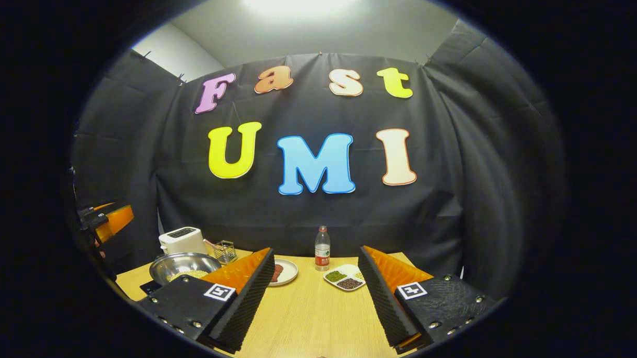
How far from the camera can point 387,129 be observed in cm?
72.2

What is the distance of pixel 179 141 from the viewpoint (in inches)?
27.75

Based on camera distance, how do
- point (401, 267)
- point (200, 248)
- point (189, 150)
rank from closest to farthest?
point (401, 267), point (200, 248), point (189, 150)

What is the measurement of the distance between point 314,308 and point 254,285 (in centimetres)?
45.6

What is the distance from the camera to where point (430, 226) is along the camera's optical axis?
2.099 feet

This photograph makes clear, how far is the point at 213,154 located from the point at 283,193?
45.5 cm

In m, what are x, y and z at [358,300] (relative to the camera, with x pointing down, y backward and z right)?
(0.430, -0.378, 0.127)

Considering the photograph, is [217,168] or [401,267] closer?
[401,267]

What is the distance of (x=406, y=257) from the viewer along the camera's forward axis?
23.83 inches

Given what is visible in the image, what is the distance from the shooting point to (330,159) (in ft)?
2.445

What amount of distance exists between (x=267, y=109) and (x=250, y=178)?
0.418 metres

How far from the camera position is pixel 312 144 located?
0.757m

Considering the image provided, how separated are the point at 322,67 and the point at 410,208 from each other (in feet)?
3.282

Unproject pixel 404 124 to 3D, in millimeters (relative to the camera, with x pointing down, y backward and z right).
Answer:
(-309, -713, 428)

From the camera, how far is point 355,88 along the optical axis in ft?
2.509

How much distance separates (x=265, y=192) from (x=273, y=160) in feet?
0.580

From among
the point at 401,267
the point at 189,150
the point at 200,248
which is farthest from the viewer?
the point at 189,150

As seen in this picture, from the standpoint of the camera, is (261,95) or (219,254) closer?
(219,254)

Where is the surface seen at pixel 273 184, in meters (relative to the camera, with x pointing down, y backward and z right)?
(0.027, -0.755, -0.210)

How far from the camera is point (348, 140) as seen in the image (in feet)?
2.436

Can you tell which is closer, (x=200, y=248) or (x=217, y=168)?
(x=200, y=248)

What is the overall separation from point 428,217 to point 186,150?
133.4 cm

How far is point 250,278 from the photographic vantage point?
82 mm
